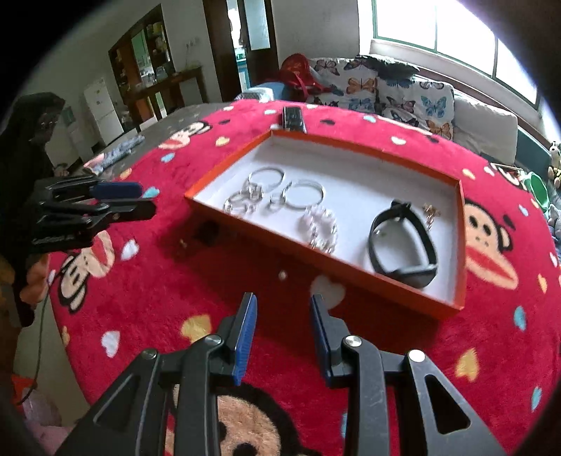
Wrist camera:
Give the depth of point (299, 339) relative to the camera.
Roughly 15.0 centimeters

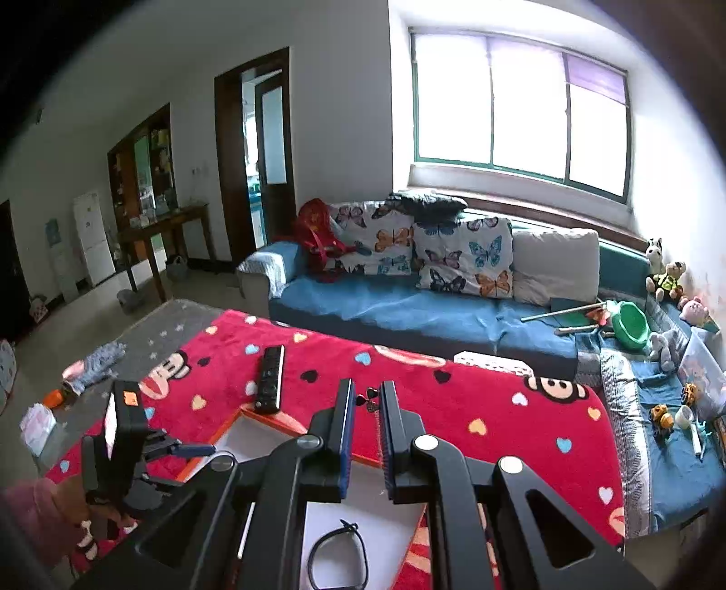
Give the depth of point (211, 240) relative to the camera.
Roughly 253.9 centimeters

